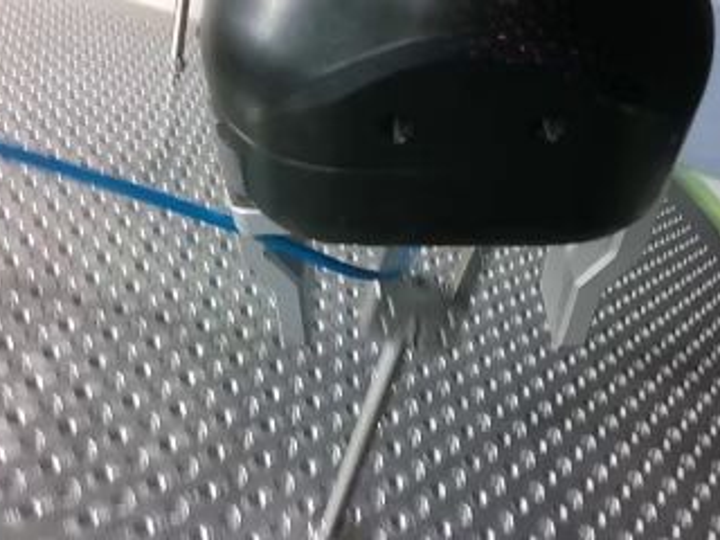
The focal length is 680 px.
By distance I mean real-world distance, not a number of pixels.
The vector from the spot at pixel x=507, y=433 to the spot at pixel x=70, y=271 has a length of 24.5 centimetres.
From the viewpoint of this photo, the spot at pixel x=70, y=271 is 36.6 centimetres away.
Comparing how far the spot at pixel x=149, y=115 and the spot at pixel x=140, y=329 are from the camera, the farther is the spot at pixel x=149, y=115.
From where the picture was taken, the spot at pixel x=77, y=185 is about 43.7 centimetres away.
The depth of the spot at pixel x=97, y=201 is 42.7 centimetres.
